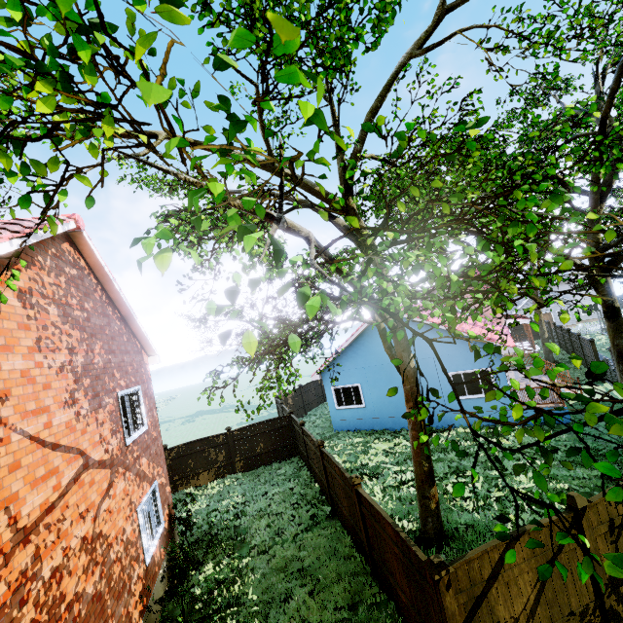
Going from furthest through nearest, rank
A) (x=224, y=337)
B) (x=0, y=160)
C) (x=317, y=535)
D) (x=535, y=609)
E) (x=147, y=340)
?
(x=147, y=340) → (x=317, y=535) → (x=535, y=609) → (x=0, y=160) → (x=224, y=337)

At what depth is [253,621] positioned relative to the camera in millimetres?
7086

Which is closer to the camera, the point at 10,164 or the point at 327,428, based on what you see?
the point at 10,164

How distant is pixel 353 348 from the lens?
18.8m

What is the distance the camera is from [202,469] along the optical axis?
15742 millimetres

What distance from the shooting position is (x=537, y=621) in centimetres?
490

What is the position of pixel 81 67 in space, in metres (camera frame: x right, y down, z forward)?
(-1.54, -1.63, 2.08)

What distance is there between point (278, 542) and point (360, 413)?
32.3 ft

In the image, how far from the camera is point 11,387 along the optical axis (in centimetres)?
446

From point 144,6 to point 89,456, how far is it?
7280 mm

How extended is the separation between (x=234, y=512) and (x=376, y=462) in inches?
244

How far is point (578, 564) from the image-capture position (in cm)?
223

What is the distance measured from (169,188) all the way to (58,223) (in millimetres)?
6185

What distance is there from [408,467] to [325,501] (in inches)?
142

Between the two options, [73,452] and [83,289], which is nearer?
[73,452]

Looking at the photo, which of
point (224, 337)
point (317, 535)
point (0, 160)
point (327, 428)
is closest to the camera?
point (224, 337)

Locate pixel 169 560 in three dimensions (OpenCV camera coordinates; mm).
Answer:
(-3398, 5966, 7473)

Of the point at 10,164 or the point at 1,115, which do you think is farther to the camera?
the point at 1,115

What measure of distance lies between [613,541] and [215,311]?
7.89 m

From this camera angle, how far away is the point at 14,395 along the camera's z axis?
14.7 feet

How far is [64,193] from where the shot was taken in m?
2.74

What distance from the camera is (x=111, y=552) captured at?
20.7 ft

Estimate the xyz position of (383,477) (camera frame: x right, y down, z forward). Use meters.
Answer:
(2.85, 6.61, 12.40)
